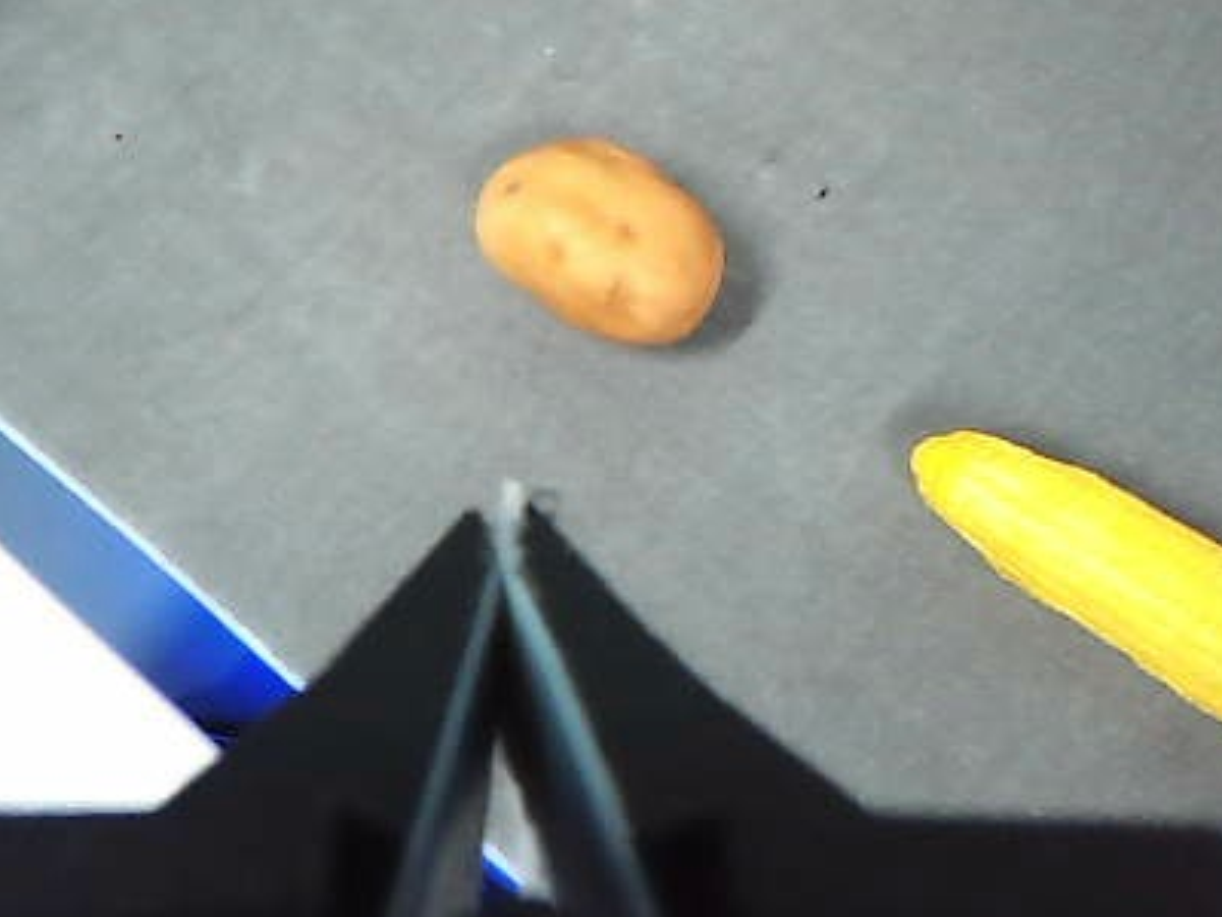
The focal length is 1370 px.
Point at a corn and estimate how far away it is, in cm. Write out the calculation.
Pixel: (1134, 579)
Edge pixels: (1095, 637), (1169, 513)
Apparent size = √((1169 - 1095)² + (637 - 513)²) = 144 px
Real size ≈ 4.3 cm
Distance from the camera = focal length · real size / apparent size = 1370 · 4.3 / 144 = 40.9 cm
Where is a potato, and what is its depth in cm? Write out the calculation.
Pixel: (600, 246)
Edge pixels: (501, 163), (708, 315)
Apparent size = √((708 - 501)² + (315 - 163)²) = 257 px
Real size ≈ 9.0 cm
Distance from the camera = focal length · real size / apparent size = 1370 · 9.0 / 257 = 48.0 cm
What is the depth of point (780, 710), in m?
0.43
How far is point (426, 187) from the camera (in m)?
0.54
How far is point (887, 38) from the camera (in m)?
0.54
